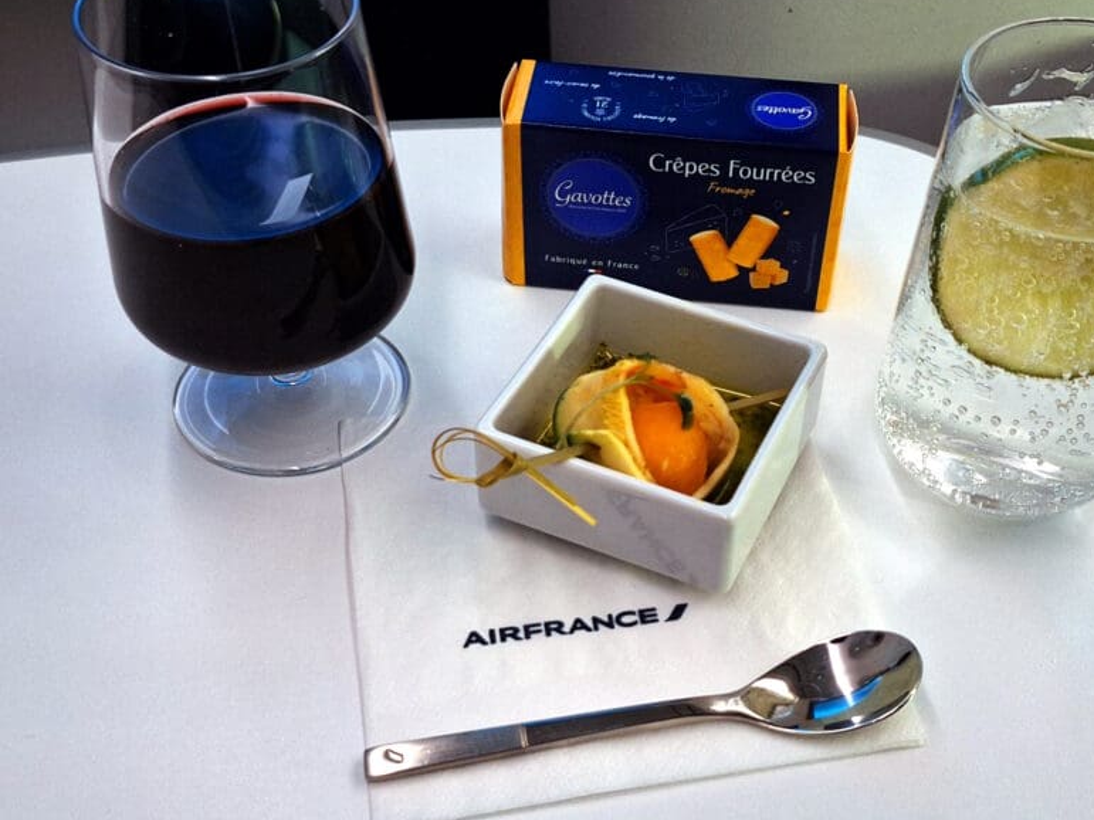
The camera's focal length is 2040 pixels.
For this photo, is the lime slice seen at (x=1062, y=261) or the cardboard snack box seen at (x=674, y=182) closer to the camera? lime slice
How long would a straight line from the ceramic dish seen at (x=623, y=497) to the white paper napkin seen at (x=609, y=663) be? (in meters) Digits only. 0.033
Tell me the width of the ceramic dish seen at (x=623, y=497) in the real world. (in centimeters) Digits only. 6.4
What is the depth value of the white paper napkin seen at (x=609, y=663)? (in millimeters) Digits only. 402
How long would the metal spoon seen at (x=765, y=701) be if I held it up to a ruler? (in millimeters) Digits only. 109
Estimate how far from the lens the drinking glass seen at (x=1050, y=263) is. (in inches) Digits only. 15.4
